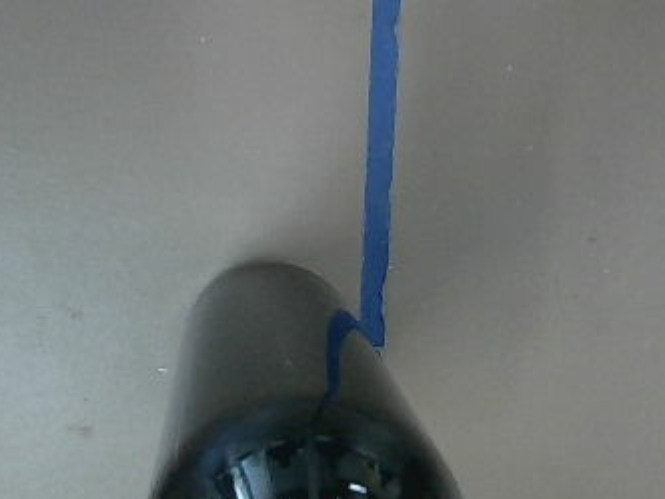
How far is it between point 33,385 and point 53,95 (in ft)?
0.35

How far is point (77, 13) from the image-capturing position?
1.036 ft

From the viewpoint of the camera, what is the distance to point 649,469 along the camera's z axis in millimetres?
372

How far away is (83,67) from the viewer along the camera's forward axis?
320 millimetres

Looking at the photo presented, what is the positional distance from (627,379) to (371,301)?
10.5 cm

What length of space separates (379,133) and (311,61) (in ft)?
0.12

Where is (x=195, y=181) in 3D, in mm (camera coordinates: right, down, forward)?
(-50, -25, 331)

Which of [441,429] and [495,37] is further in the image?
[441,429]

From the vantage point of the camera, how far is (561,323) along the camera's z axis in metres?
0.36

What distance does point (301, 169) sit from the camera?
1.097 feet

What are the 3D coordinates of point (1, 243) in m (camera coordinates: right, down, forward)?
(-0.120, -0.002, 0.329)

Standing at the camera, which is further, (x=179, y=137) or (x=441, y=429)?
(x=441, y=429)

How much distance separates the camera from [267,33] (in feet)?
1.06

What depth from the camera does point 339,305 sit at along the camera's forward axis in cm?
32.5

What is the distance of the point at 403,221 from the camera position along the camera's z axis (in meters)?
0.34

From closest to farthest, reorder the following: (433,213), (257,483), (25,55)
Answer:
1. (257,483)
2. (25,55)
3. (433,213)

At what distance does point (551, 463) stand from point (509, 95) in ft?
0.47

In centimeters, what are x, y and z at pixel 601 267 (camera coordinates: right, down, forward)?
(10.0, 0.7, 35.3)

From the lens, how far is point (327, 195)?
337 mm

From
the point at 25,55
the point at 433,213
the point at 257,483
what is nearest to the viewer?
the point at 257,483

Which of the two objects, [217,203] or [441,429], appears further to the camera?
[441,429]

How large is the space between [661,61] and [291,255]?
5.91 inches

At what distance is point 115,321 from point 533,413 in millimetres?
164
